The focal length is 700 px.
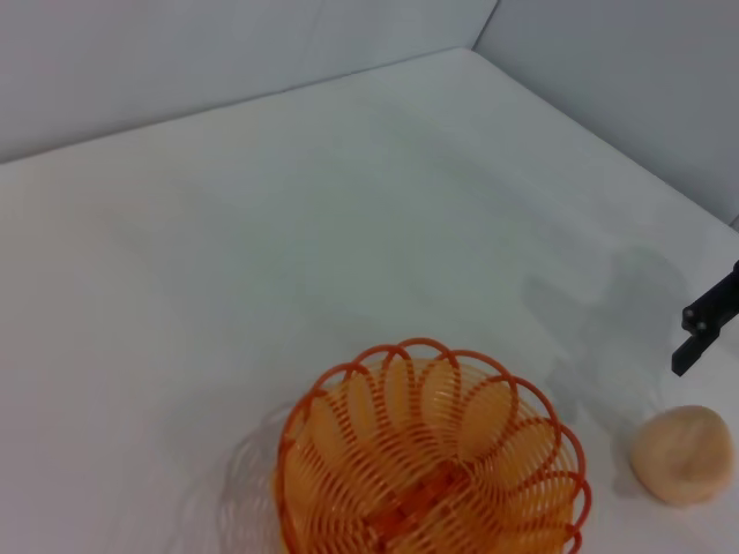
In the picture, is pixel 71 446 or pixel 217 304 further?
pixel 217 304

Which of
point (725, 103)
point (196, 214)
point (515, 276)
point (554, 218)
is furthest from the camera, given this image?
point (725, 103)

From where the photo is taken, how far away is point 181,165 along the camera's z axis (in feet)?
1.585

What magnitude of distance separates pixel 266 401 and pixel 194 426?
42 millimetres

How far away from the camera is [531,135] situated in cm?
77.6

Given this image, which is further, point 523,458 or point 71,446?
point 523,458

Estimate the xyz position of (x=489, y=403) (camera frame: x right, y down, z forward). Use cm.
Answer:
(7.4, 7.1, 40.8)

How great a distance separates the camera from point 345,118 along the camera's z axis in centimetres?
62.9

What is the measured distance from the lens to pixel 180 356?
0.369 meters

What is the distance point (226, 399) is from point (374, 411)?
7.8cm

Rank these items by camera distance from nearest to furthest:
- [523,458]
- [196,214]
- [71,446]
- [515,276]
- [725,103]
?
[71,446] → [523,458] → [196,214] → [515,276] → [725,103]

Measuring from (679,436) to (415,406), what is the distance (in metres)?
0.159

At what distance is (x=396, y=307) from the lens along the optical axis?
0.470 meters

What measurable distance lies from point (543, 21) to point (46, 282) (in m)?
0.680

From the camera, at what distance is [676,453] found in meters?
0.416

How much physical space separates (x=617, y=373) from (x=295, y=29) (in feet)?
1.190

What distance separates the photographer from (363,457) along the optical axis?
1.191 ft

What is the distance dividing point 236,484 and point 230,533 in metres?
0.024

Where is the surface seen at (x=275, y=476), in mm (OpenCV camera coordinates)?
(-41, 92, 332)

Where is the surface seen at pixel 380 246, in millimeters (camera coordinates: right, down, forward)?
(14, -25, 512)

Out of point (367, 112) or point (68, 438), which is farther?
point (367, 112)

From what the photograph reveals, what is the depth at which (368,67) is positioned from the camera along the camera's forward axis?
716 millimetres

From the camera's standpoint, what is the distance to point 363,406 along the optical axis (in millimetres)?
373
